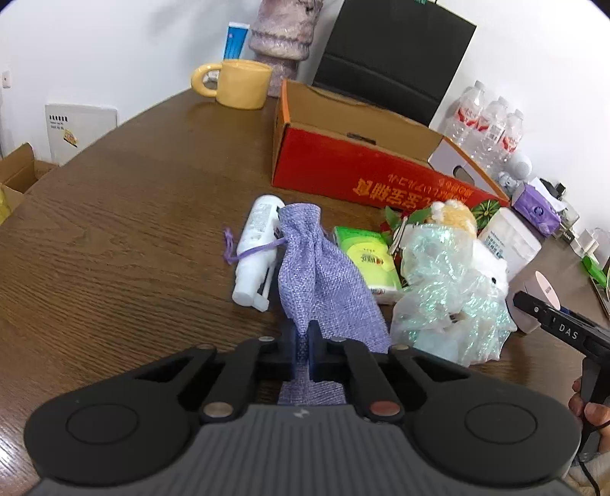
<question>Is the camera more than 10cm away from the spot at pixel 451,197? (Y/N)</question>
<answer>Y</answer>
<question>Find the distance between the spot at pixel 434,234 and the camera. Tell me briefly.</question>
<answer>Somewhere near 20.7cm.</answer>
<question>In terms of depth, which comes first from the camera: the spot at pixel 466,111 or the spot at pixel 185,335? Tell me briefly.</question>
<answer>The spot at pixel 185,335, by the look of it.</answer>
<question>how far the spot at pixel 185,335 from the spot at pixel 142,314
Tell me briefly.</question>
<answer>Around 3.3cm.</answer>
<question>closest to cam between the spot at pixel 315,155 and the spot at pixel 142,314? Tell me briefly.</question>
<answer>The spot at pixel 142,314 is closest.</answer>
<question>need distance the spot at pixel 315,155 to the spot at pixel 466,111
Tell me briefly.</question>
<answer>Close to 51.7cm.</answer>
